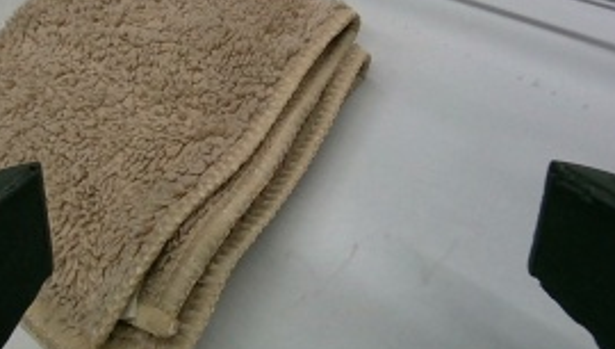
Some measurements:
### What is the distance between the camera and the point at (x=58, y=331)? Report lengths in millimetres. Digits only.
111

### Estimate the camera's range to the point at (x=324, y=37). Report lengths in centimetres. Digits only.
14.9

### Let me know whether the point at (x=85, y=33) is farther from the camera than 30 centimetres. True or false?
False

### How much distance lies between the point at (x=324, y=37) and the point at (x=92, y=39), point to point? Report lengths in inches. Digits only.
3.3

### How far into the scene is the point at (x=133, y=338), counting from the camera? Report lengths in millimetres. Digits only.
111

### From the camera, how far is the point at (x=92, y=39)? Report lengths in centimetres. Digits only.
16.5

